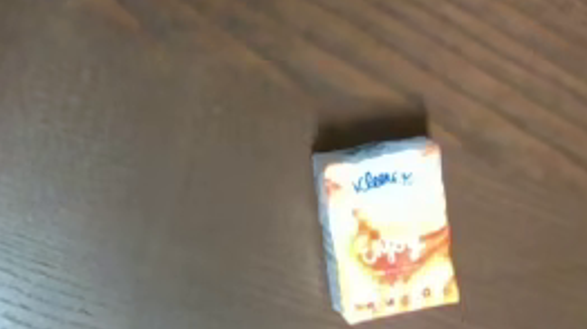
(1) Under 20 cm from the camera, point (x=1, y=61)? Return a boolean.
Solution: False
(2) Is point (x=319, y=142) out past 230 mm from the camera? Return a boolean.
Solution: True
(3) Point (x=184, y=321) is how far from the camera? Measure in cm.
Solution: 33.2 cm
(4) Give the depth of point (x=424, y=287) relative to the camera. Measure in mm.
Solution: 331 mm
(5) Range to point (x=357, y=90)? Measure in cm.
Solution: 34.6 cm
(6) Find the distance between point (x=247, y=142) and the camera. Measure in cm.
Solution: 33.3 cm
